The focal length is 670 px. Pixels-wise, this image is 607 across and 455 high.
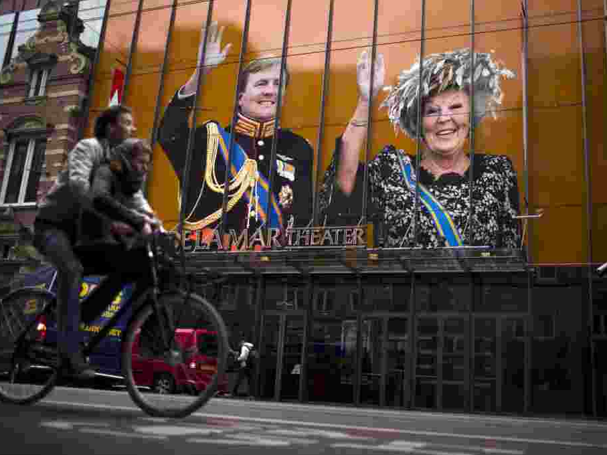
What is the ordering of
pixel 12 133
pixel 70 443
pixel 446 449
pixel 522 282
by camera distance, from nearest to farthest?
pixel 70 443
pixel 446 449
pixel 522 282
pixel 12 133

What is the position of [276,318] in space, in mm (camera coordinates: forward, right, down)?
(20201, -812, 2752)

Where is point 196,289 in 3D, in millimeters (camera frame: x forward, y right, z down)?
(3807, -611, 353)

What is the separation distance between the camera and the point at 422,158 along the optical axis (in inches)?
771

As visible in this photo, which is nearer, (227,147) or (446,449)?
(446,449)

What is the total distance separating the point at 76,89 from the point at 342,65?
10358mm

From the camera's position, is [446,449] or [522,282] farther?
[522,282]

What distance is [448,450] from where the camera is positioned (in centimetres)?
324

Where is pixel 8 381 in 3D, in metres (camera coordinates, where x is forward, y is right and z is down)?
(4.33, -1.91, 0.99)

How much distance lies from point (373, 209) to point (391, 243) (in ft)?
3.90

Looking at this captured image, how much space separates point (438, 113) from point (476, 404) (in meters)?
8.40

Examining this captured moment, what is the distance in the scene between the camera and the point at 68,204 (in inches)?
153

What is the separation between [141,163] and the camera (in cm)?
388

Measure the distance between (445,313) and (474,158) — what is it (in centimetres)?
453

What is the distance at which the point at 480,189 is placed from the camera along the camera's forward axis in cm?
1872

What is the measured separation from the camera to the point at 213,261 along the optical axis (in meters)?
19.7

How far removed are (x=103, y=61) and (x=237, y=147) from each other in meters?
7.40

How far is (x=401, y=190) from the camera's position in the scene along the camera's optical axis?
768 inches

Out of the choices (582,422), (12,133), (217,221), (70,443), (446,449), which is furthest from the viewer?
(12,133)

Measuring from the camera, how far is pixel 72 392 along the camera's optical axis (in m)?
7.82

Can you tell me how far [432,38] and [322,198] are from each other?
599 centimetres

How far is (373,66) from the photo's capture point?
68.5ft

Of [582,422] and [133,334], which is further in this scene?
[582,422]
